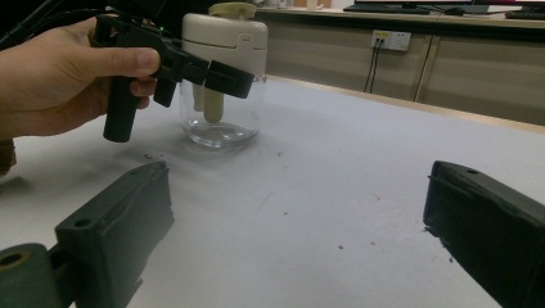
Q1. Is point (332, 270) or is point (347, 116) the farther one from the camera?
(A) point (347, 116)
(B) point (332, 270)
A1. (A) point (347, 116)

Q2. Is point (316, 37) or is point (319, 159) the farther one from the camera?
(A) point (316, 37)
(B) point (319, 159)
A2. (A) point (316, 37)

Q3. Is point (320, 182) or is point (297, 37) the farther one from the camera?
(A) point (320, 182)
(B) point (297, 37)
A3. (B) point (297, 37)

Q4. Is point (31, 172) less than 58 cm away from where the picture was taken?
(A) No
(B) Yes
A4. (B) Yes

